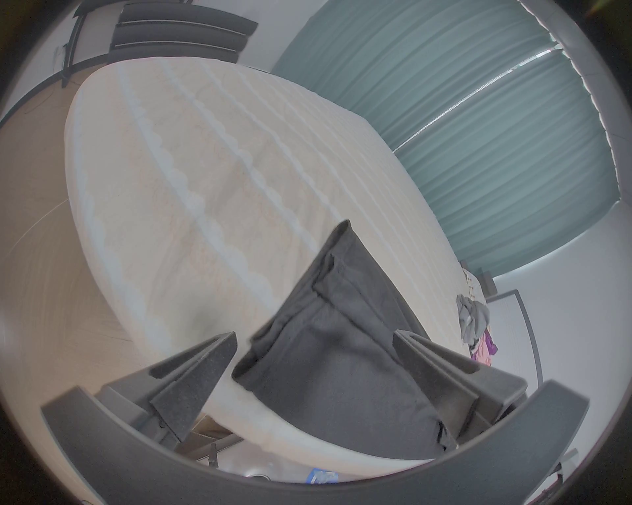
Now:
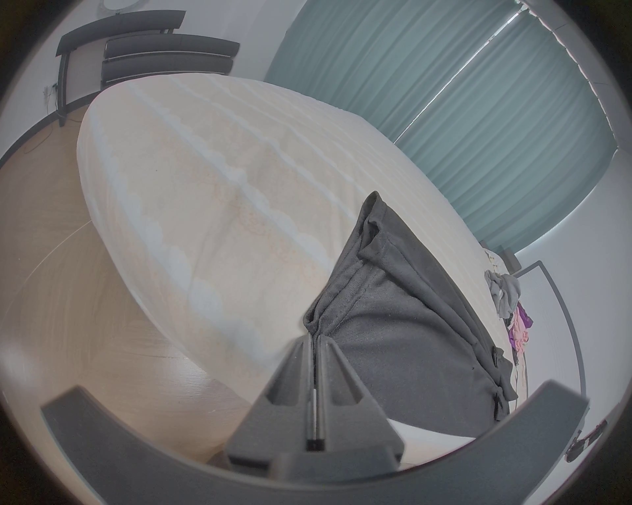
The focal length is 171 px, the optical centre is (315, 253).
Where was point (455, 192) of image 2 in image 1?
[447, 208]
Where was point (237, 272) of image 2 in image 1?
[183, 311]
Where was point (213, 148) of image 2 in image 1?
[178, 167]
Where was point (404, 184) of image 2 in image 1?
[389, 203]
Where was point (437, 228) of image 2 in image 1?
[414, 252]
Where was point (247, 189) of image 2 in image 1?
[203, 221]
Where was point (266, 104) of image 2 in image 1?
[257, 102]
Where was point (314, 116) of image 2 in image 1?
[309, 119]
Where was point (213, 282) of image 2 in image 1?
[163, 319]
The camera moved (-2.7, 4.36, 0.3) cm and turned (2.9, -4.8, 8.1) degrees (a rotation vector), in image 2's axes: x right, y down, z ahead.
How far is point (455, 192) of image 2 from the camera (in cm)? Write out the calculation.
Same point in image 1: (447, 208)
Lens distortion: too large to triangulate
Depth ≈ 125.1 cm
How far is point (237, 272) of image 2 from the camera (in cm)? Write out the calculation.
Same point in image 1: (183, 311)
Lens distortion: too large to triangulate
Depth ≈ 9.3 cm
